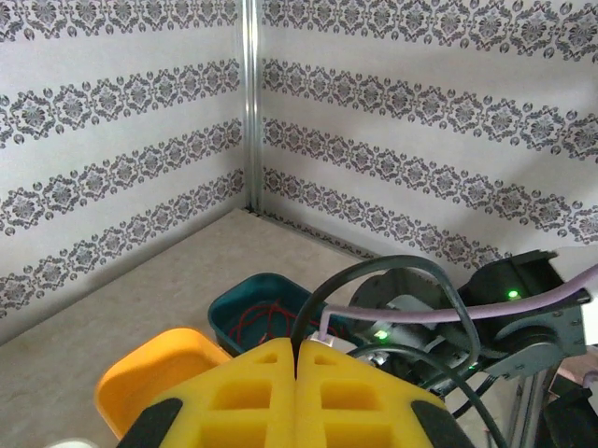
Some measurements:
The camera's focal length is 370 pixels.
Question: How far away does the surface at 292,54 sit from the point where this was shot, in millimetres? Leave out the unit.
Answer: 775

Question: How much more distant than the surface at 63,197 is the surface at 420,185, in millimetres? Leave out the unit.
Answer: 113

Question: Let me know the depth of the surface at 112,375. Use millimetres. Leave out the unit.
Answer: 498

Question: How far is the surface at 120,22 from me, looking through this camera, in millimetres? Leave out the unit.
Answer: 596

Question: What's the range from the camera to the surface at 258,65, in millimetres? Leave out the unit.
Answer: 835

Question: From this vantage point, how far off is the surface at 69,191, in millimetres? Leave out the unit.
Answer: 626

